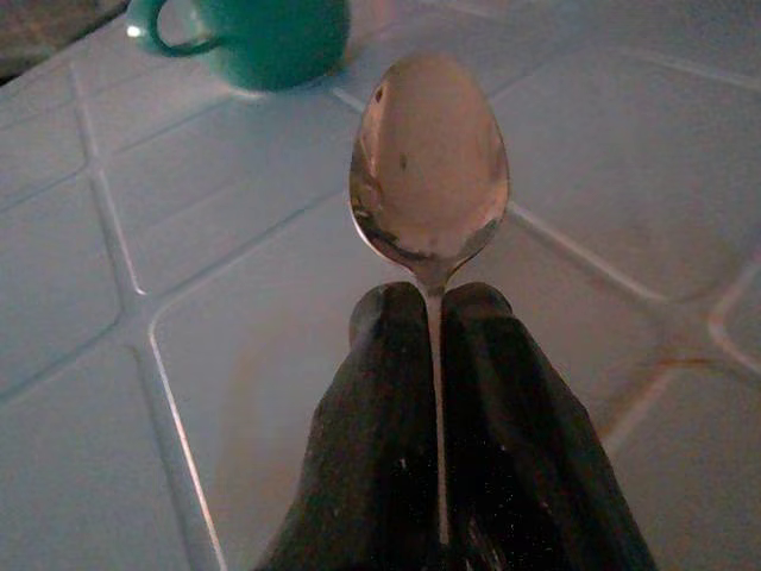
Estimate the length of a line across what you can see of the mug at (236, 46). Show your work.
Actual size ≈ 8.7 cm
Edges: (140, 46), (345, 46)
Size in the image = 345 - 140 = 205 px
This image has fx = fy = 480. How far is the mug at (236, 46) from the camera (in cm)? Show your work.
Distance from the camera = focal length × actual size / size in the image = 480 × 8.7 / 205 = 20.4 cm
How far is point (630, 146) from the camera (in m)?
0.157
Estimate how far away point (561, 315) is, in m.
0.116
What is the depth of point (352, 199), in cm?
11.8
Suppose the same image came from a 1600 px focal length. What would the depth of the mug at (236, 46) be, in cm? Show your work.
Distance from the camera = focal length × actual size / size in the image = 1600 × 8.7 / 205 = 67.9 cm
